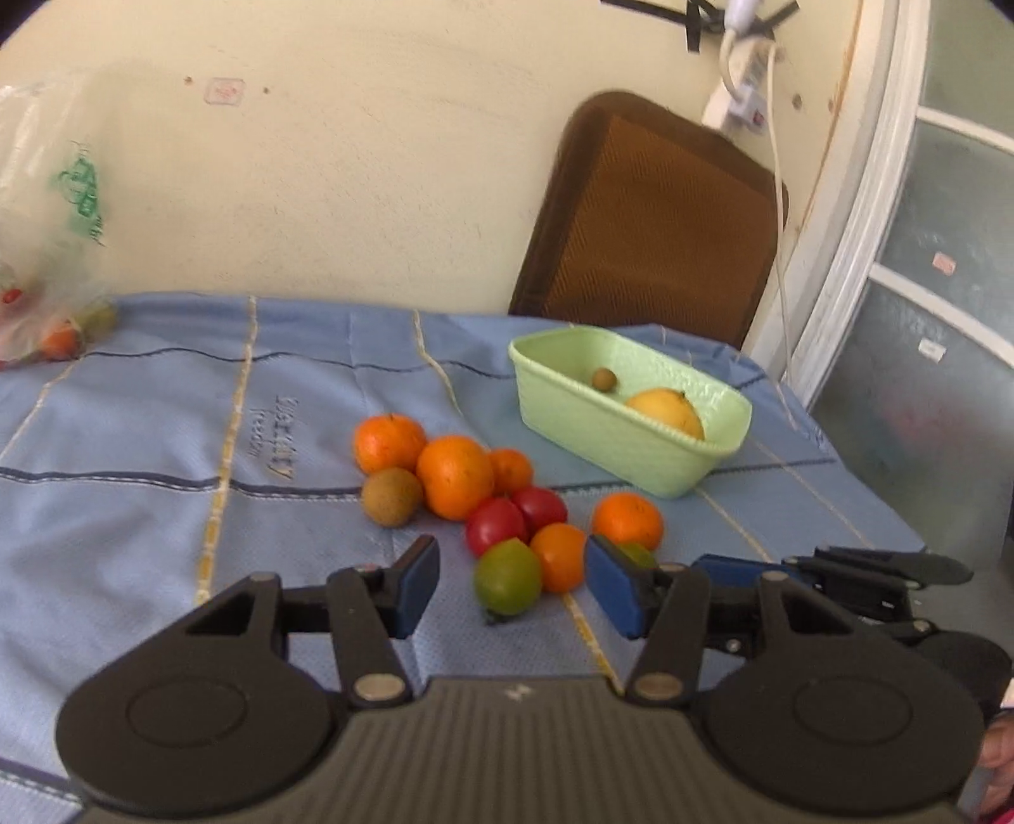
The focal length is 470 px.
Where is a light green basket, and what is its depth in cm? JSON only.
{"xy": [609, 431], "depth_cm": 29.9}
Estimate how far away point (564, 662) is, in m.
0.177
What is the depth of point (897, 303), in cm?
47.9
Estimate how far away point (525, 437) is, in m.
0.330
